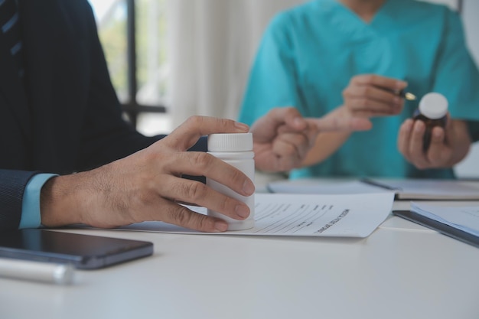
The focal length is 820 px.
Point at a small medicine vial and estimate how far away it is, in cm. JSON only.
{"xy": [240, 161], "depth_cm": 72.9}
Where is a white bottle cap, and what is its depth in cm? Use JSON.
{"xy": [230, 142], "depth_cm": 72.5}
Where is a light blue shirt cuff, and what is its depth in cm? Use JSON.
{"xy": [33, 201], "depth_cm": 73.7}
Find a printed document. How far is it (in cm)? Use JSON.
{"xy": [304, 215], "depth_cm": 82.4}
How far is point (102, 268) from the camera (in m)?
0.621
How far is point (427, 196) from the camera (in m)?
0.996
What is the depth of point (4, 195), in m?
0.730
